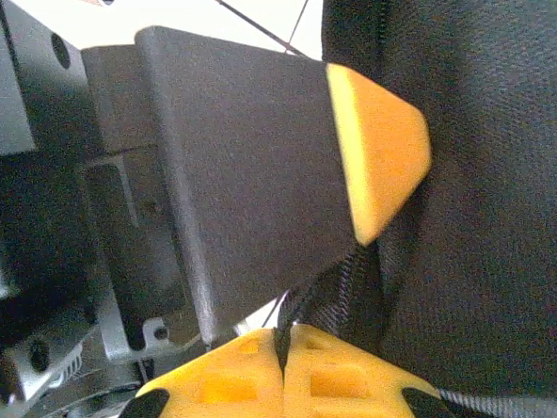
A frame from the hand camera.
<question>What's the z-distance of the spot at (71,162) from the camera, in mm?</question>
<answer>66 millimetres</answer>
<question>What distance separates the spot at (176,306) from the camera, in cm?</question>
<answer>8.0 centimetres</answer>
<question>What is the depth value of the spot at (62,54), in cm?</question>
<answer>7.0 centimetres</answer>
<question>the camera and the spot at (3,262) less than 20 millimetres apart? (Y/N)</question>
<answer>N</answer>
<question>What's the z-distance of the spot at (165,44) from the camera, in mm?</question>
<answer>63 millimetres</answer>
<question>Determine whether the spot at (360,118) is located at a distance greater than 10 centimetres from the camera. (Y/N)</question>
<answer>N</answer>
